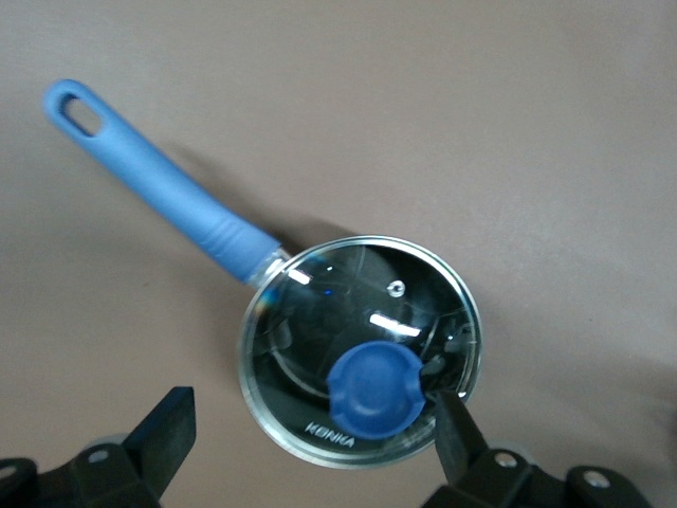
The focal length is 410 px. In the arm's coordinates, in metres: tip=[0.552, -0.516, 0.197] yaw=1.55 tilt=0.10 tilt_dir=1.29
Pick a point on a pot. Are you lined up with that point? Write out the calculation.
Pot: at (361, 349)
Spot straight below the gripper: (309, 329)
Offset right in the picture ≈ 0.029 m
Offset up in the picture ≈ 0.000 m
Picture right, in the arm's axes = (cos(yaw), sin(yaw)) = (cos(1.55), sin(1.55)) = (0.021, 1.000)
Picture up, in the arm's axes = (-sin(yaw), cos(yaw)) = (-1.000, 0.021)
Move = offset right * picture right + offset up * picture up = 0.029 * (0.021, 1.000) + 0.000 * (-1.000, 0.021) = (0.001, 0.029) m
New position = tip + move = (0.552, -0.516) + (0.001, 0.029) = (0.553, -0.487) m
Length of the move = sqrt(0.001^2 + 0.029^2) = 0.029 m
Lined up (within 0.02 m)? 0.029 >= 0.02, so no
